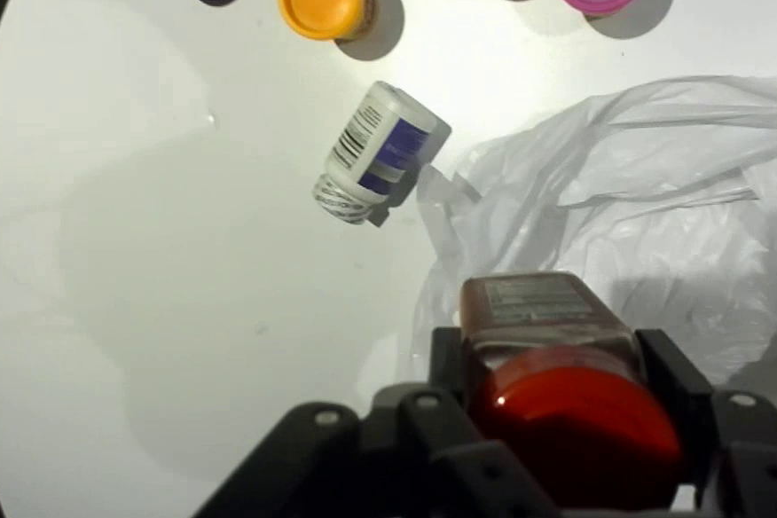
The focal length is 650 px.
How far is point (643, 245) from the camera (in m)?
0.400
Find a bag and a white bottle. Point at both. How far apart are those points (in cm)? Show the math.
Bag: at (749, 203), depth ~ 37.1 cm
White bottle: at (390, 126), depth ~ 38.7 cm
Offset in the image plane ~ 21.1 cm
Depth offset = 38.7 - 37.1 = 1.6 cm
Total distance = sqrt(offset in the image plane**2 + depth offset**2) = sqrt(21.1**2 + 1.6**2) = 21.2 cm
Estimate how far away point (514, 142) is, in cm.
41.5
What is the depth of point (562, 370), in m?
0.133
